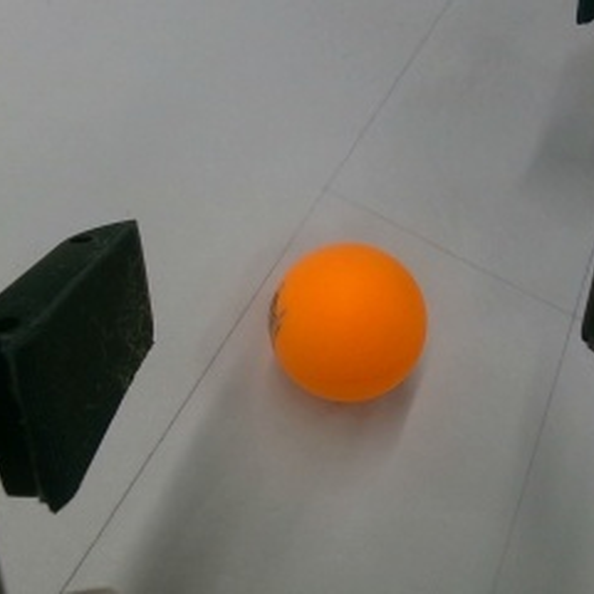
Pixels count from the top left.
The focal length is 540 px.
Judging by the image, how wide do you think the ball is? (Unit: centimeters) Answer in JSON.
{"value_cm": 3.8}

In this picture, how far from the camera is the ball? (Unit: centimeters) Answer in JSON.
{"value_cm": 12.1}

